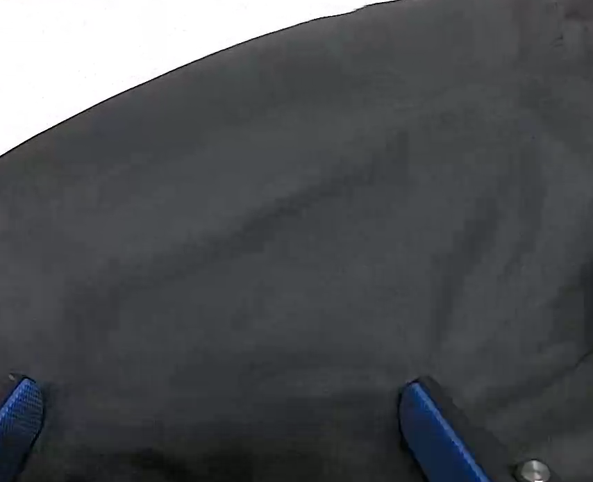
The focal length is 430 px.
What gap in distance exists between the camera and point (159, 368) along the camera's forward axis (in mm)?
119

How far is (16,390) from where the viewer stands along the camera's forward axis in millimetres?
90

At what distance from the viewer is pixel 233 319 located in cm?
13.0

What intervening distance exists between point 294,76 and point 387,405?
159mm

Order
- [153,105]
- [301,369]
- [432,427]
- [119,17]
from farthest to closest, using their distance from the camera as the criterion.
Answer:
[119,17]
[153,105]
[301,369]
[432,427]

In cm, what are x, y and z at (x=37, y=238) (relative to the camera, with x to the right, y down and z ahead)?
(-10.1, -0.2, 14.7)

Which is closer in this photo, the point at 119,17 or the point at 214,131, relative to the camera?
the point at 214,131

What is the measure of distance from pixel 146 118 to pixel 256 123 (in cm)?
5.3

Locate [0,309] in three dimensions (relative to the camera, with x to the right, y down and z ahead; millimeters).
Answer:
(-106, 24, 128)

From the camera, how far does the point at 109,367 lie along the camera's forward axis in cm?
11.8

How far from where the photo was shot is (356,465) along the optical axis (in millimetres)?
106

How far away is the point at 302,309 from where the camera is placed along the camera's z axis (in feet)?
0.432

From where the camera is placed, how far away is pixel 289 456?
0.352 feet

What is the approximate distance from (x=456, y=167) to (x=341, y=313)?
8.4cm

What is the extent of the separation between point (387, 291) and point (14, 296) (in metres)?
0.131

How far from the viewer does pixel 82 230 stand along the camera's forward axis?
149 mm

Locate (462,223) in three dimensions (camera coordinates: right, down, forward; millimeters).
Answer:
(62, -7, 152)

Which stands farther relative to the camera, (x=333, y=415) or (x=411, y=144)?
(x=411, y=144)

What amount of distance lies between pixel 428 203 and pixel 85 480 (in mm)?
149

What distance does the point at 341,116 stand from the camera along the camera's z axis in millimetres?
186

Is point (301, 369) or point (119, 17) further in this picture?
point (119, 17)

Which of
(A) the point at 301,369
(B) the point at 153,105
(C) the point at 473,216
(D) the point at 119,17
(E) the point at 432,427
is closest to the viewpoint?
(E) the point at 432,427

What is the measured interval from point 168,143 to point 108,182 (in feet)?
0.102
